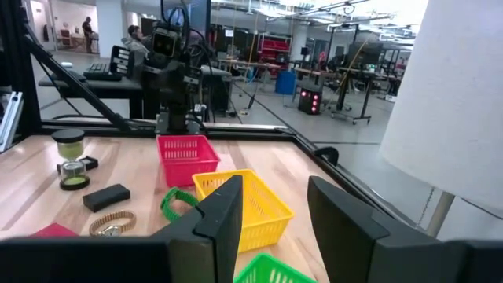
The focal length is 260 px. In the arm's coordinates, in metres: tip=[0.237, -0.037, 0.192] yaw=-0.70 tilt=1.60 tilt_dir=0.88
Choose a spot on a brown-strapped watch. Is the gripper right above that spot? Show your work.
Brown-strapped watch: at (114, 230)
Spot straight below the gripper: below the picture
Gap right in the picture: about -0.177 m
Gap up in the picture: about 0.193 m
Picture right, in the arm's axes = (cos(yaw), sin(yaw)) = (cos(-0.70), sin(-0.70)) = (0.765, -0.644)
Picture up, in the arm's axes = (-sin(yaw), cos(yaw)) = (0.644, 0.765)
Move = gap right * picture right + gap up * picture up = -0.177 * (0.765, -0.644) + 0.193 * (0.644, 0.765) = (-0.011, 0.262) m
New position = tip + move = (0.237, -0.037) + (-0.011, 0.262) = (0.226, 0.225) m
Distance to move = sqrt((-0.011)^2 + 0.262^2) = 0.262 m
Lined up (within 0.02 m)? 0.262 >= 0.02, so no
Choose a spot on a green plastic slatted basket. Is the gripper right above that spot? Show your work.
Green plastic slatted basket: at (266, 270)
Spot straight below the gripper: below the picture
Gap right in the picture: about 0.026 m
Gap up in the picture: about 0.121 m
Picture right, in the arm's axes = (cos(yaw), sin(yaw)) = (cos(-0.70), sin(-0.70)) = (0.765, -0.644)
Picture up, in the arm's axes = (-sin(yaw), cos(yaw)) = (0.644, 0.765)
Move = gap right * picture right + gap up * picture up = 0.026 * (0.765, -0.644) + 0.121 * (0.644, 0.765) = (0.098, 0.076) m
New position = tip + move = (0.237, -0.037) + (0.098, 0.076) = (0.335, 0.039) m
Distance to move = sqrt(0.098^2 + 0.076^2) = 0.124 m
Lined up (within 0.02 m)? 0.124 >= 0.02, so no
